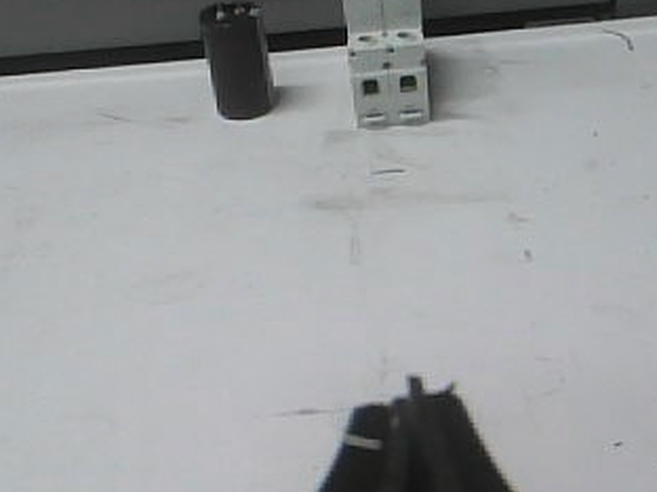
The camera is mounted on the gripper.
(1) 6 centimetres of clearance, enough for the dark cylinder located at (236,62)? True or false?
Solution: True.
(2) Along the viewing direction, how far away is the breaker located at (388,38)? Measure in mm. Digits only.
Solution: 469
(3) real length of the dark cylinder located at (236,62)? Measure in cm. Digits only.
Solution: 5.6
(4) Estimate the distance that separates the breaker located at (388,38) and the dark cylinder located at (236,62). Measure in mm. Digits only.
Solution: 76
